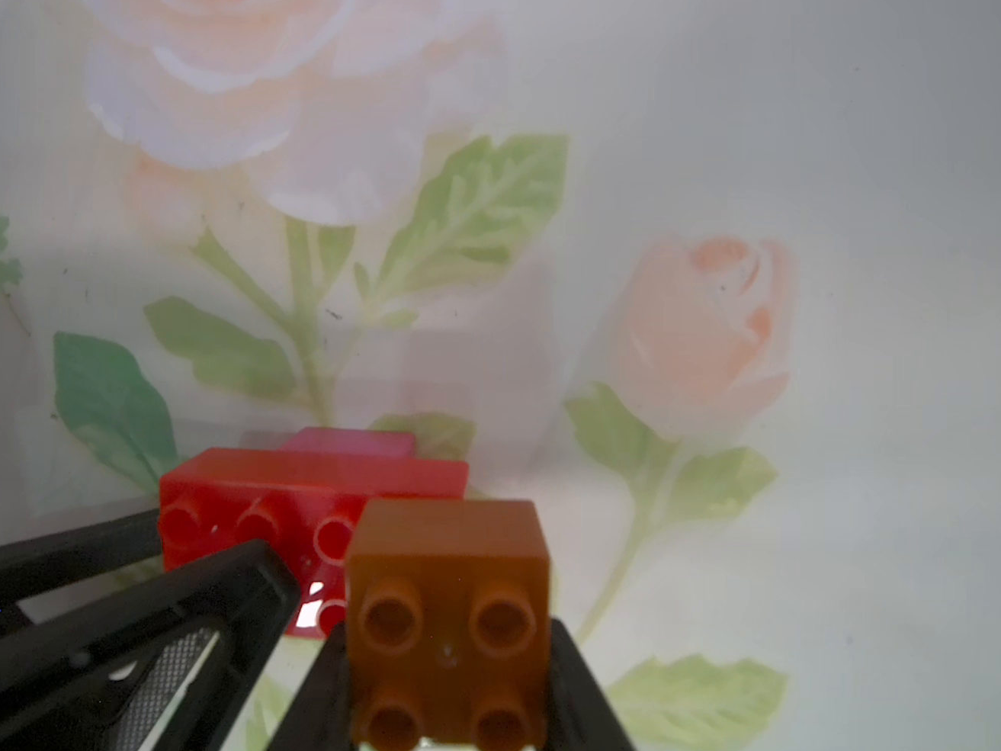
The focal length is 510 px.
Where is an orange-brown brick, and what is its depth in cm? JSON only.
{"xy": [446, 562], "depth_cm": 7.8}
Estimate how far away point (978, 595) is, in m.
0.130
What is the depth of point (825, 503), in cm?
13.1
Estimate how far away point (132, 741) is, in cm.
12.3
